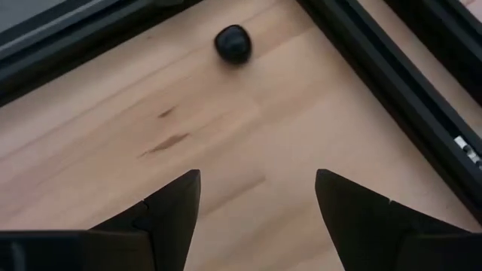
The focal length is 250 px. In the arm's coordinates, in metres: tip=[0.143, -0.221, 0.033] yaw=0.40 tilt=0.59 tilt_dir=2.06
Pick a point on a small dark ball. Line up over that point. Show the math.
Small dark ball: at (232, 42)
Spot straight below the gripper: (260, 182)
Gap right in the picture: about -0.018 m
Gap up in the picture: about 0.090 m
Picture right, in the arm's axes = (cos(yaw), sin(yaw)) = (cos(0.40), sin(0.40)) = (0.921, 0.389)
Picture up, in the arm's axes = (-sin(yaw), cos(yaw)) = (-0.389, 0.921)
Move = gap right * picture right + gap up * picture up = -0.018 * (0.921, 0.389) + 0.090 * (-0.389, 0.921) = (-0.052, 0.076) m
New position = tip + move = (0.143, -0.221) + (-0.052, 0.076) = (0.091, -0.145) m
Distance to move = sqrt((-0.052)^2 + 0.076^2) = 0.092 m
Lined up before moving (within 0.02 m)? 0.092 >= 0.02, so no
